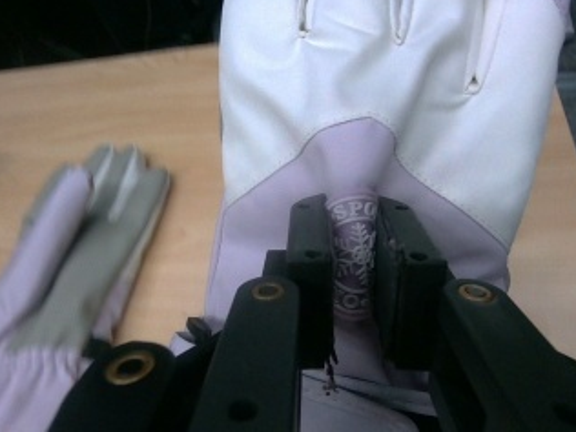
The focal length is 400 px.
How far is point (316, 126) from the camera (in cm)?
9.9
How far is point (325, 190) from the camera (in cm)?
9.9
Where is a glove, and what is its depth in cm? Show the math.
Pixel: (50, 308)
Opposite edges: (4, 274), (109, 336)
Apparent size = sqrt((109 - 4)**2 + (336 - 274)**2) = 122 px
True size ~ 8.1 cm
Depth = focal length * true size / apparent size = 400 * 8.1 / 122 = 26.6 cm
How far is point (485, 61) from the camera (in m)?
0.11
